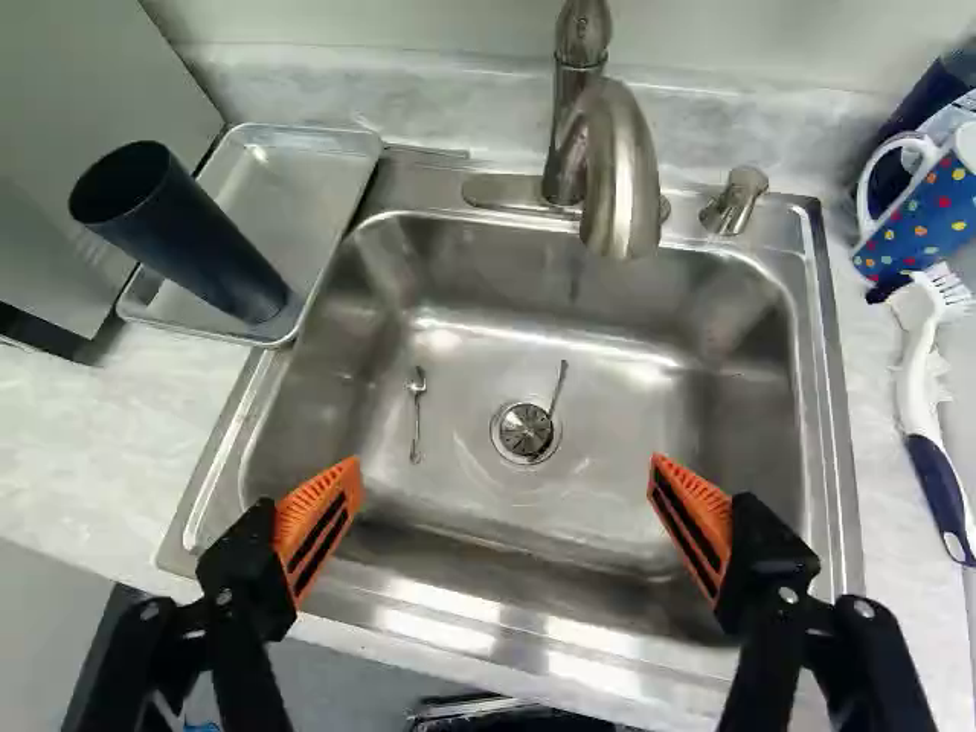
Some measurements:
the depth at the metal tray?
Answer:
50.4 centimetres or so.
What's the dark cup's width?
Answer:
About 7.6 centimetres, judging by the image.
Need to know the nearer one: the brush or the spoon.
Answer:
The brush, I think.
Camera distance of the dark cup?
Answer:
About 29.8 centimetres.
